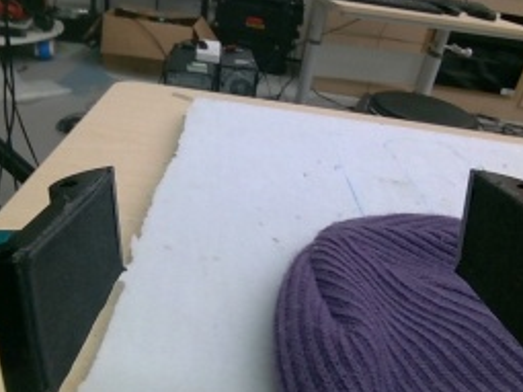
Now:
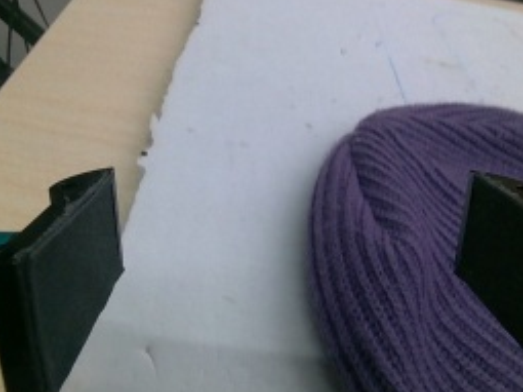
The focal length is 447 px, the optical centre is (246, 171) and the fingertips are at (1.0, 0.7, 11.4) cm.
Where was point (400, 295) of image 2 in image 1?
[356, 383]
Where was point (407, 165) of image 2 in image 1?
[360, 268]
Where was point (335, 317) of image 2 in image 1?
out of view
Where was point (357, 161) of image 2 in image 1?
[316, 266]
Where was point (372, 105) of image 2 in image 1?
[331, 219]
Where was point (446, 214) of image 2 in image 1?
[398, 310]
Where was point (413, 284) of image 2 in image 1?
[368, 372]
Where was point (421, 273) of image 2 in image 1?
[376, 363]
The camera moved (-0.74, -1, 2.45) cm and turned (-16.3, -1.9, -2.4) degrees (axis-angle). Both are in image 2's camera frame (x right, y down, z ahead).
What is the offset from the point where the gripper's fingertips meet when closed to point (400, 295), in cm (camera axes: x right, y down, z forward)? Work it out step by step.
Match in image 1: (356, 383)
Lens distortion: small
Corrected for the turn = (356, 383) rotated by (16.3, 1.9, 2.4) degrees = (356, 248)
Shift in y = 248 - 295 = -47 px
Pixels from centre = 248 - 171 = 77 px
Depth = (focal length · move down - pixels from centre · move ahead) / shift = (447 · (-1) - 77 · 2.45) / (-47) = (-447 - 188.65) / (-47) = -635.65 / (-47) = 13.5 cm
Right of the camera = (x - centre x) · depth / focal length = (400 - 246) · 13.5 / 447 = 4.7 cm
Down from the camera = (y - centre y) · depth / focal length = (295 - 171) · 13.5 / 447 = 3.7 cm
Offset = (right, down, depth) - fingertips = (4.7, 3.7, 13.5) - (1.0, 0.7, 11.4) = (3.7, 3.0, 2.1) cm
Between the fingers? no
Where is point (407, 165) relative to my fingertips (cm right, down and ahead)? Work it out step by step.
Match in image 1: (360, 268)
Lens distortion: small
Corrected for the turn = (360, 268) rotated by (16.3, 1.9, 2.4) degrees = (372, 145)
Shift in x = 372 - 407 = -35 px
Pixels from centre = 372 - 246 = 126 px
Depth = (focal length · move right - pixels from centre · move ahead) / shift = (447 · (-0.74) - 126 · 2.45) / (-35) = (-330.78 - 308.7) / (-35) = -639.48 / (-35) = 18.3 cm
Right of the camera = (x - centre x) · depth / focal length = (407 - 246) · 18.3 / 447 = 6.6 cm
Down from the camera = (y - centre y) · depth / focal length = (165 - 171) · 18.3 / 447 = -0.2 cm
Offset = (right, down, depth) - fingertips = (6.6, -0.2, 18.3) - (1.0, 0.7, 11.4) = (5.6, -0.9, 6.9) cm
Between the fingers? no
